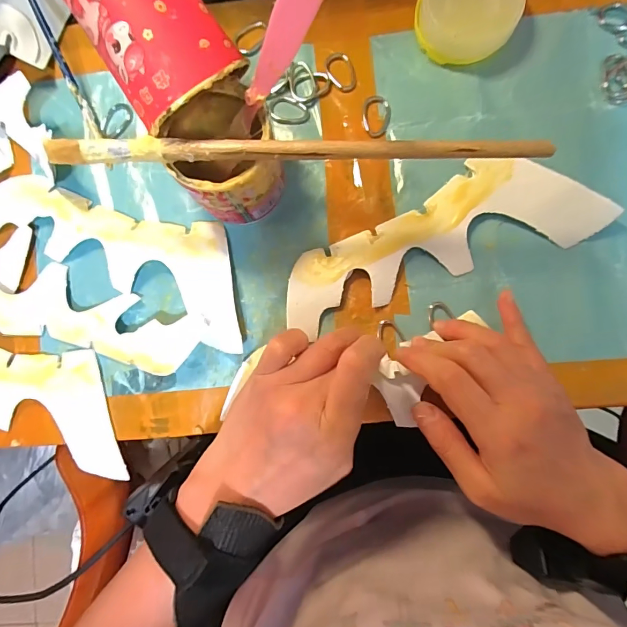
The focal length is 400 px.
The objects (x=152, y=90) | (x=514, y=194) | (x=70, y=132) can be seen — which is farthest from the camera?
(x=70, y=132)

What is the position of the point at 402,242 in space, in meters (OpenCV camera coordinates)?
(0.061, -0.049, 0.275)

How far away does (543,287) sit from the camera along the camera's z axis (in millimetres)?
277

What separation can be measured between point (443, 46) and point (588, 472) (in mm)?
281

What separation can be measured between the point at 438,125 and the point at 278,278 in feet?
0.518

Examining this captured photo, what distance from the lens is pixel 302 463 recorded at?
215 mm

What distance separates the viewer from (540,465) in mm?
218

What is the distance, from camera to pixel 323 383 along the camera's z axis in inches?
8.38

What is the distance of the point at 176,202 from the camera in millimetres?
292

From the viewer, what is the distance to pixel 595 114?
0.917ft

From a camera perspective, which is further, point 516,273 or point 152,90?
point 516,273

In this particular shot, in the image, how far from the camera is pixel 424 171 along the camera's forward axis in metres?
0.283

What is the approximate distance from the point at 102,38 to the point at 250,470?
0.228 metres

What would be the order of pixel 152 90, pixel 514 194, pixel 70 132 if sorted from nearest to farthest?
pixel 152 90
pixel 514 194
pixel 70 132

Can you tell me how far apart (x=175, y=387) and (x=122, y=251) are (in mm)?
104

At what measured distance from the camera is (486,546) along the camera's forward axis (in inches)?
11.09

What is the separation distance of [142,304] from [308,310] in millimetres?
122

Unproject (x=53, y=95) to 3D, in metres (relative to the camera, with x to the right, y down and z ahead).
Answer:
(-0.195, -0.164, 0.299)

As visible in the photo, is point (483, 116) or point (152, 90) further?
point (483, 116)

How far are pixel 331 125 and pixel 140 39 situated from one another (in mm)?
139

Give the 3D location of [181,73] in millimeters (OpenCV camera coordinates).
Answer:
(-64, -116, 192)

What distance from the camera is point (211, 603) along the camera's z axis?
0.730 ft

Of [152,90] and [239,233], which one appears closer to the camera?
[152,90]
